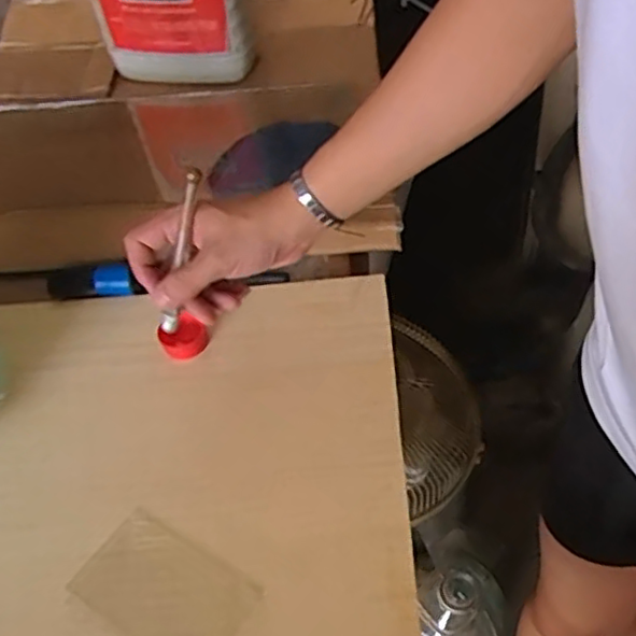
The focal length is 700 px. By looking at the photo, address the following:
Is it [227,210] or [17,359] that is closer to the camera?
[227,210]

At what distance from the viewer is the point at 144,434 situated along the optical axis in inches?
22.83

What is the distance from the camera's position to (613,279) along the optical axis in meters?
0.35

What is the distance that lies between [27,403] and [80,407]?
0.04m

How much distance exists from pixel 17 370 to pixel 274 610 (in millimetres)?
313

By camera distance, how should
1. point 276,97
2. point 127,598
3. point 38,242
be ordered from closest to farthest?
point 127,598
point 38,242
point 276,97

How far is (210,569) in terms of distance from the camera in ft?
1.61

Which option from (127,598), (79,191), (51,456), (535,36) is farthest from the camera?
(79,191)

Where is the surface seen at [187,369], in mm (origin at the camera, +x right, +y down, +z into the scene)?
(-110, 45, 614)

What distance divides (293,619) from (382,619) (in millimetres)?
60

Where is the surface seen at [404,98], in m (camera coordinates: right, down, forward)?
(0.059, -0.147, 0.473)

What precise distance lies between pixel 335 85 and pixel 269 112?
0.09 m

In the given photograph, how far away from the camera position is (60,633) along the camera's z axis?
475 millimetres

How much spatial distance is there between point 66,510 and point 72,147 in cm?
57.0

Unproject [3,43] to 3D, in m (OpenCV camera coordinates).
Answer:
(-0.401, -0.353, 0.972)

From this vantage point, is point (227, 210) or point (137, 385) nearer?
point (227, 210)

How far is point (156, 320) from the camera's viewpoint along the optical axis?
2.113 ft

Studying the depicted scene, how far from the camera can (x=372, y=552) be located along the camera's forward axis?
1.585 ft

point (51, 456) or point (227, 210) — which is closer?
point (227, 210)

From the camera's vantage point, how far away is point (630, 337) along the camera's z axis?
0.36 m

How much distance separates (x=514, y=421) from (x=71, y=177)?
898mm

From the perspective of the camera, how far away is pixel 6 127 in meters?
0.87

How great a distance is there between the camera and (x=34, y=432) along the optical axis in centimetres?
58.7
